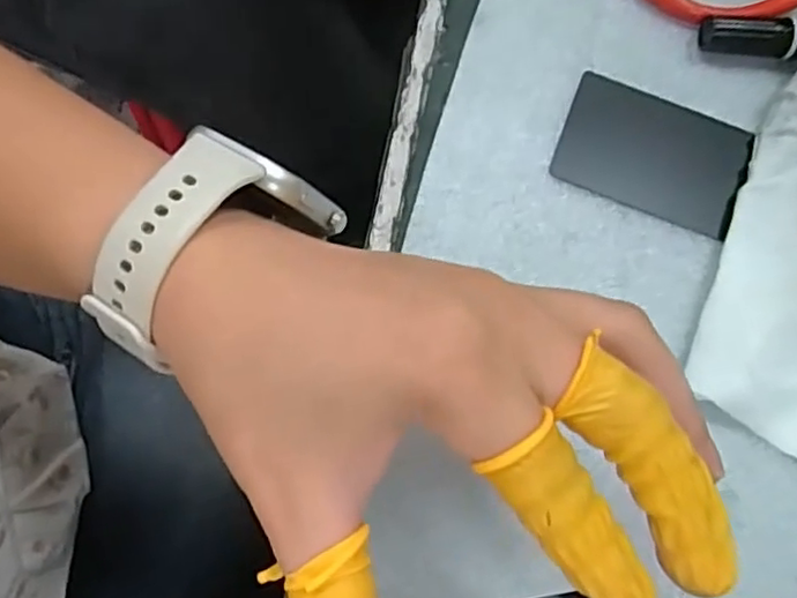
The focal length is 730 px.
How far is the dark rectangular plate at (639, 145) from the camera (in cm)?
29.9
